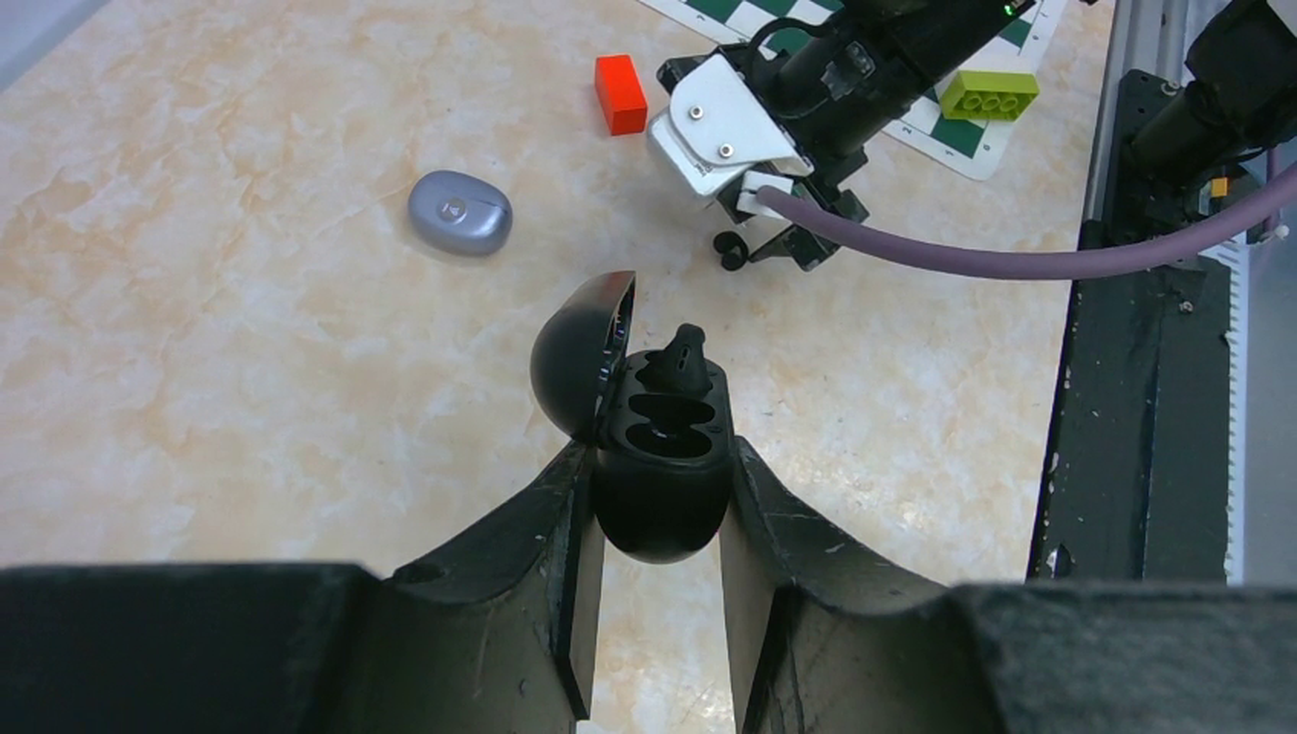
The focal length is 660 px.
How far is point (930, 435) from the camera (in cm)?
41.7
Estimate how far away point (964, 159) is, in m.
0.510
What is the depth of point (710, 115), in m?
0.269
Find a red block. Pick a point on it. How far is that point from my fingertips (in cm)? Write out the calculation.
Where the fingertips would meet: pixel (659, 453), depth ≈ 14.9 cm
Red block: pixel (618, 87), depth ≈ 45.5 cm
Ahead = object depth − fingertip depth = 45.5 − 14.9 = 30.6 cm
Right of the fingertips ≈ -2.8 cm
Down from the fingertips ≈ -21.2 cm
Total distance = √(ahead² + right² + down²) = √(30.6² + (-2.8)² + (-21.2)²) = 37.3 cm
